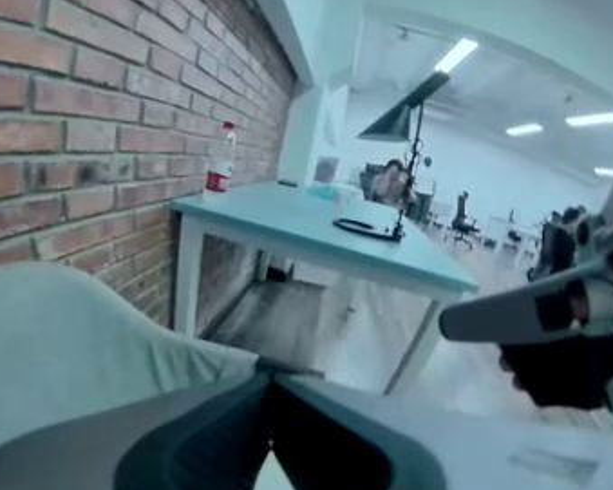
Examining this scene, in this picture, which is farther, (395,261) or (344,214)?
(344,214)

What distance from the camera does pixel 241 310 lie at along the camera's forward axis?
1.567 m

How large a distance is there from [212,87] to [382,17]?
1770mm

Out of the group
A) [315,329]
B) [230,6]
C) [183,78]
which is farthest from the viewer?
[315,329]

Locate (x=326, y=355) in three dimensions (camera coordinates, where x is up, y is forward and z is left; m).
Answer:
(-0.583, 1.393, -0.115)

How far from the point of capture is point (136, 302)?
0.600m

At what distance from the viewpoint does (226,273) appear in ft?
4.300

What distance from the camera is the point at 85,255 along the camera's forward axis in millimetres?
403

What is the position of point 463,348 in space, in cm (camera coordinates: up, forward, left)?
(-73.4, 181.7, -115.1)

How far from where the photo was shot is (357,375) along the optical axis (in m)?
1.308

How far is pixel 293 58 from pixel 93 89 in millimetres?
1162

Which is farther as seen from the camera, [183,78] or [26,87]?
[183,78]

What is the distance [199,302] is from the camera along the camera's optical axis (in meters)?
1.033

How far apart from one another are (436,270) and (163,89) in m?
0.756

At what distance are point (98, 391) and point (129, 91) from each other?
50.7 cm

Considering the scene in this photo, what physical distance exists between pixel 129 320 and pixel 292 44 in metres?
1.239

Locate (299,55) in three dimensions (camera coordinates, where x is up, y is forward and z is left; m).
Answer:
(0.912, 1.157, 0.010)

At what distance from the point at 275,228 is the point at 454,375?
1.539 meters

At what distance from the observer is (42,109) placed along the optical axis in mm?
246

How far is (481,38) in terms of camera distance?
156.0cm

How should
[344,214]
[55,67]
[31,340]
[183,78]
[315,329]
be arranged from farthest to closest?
[315,329]
[344,214]
[183,78]
[55,67]
[31,340]

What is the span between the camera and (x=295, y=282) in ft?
6.951

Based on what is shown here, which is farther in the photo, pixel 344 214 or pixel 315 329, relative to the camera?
pixel 315 329
